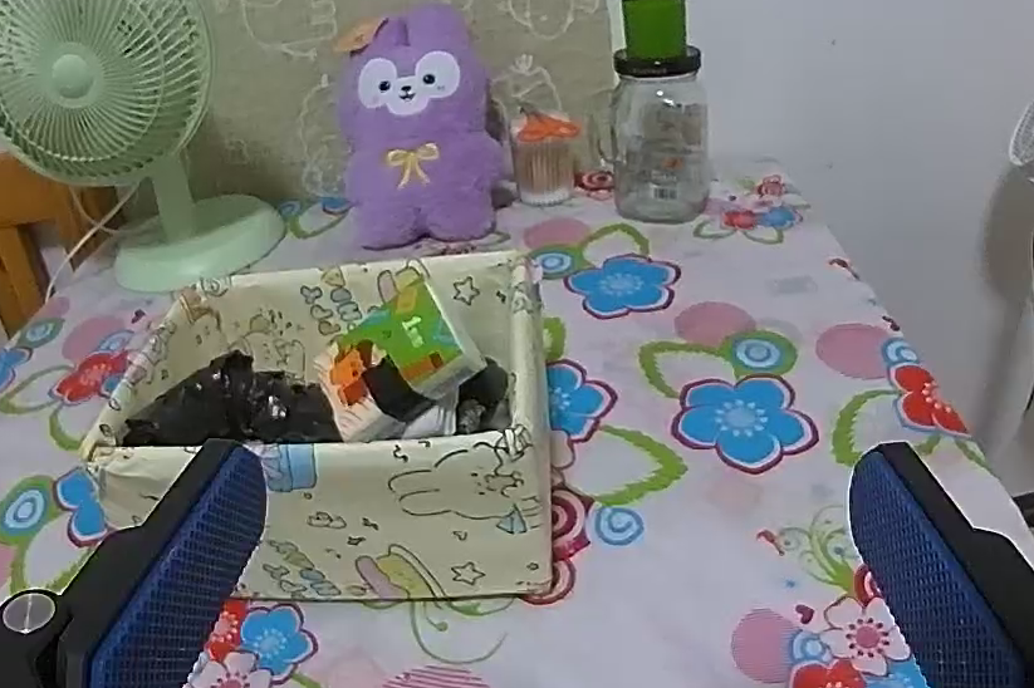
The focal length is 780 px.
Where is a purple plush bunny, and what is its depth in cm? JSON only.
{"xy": [425, 166], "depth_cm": 63.5}
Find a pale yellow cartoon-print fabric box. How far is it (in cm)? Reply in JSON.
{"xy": [446, 517], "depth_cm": 29.0}
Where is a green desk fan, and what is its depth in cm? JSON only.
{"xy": [91, 47], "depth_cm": 48.8}
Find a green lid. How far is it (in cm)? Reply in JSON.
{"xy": [656, 19], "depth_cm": 58.8}
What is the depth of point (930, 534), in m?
0.09
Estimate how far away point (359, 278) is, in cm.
40.8
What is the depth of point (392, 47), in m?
0.68
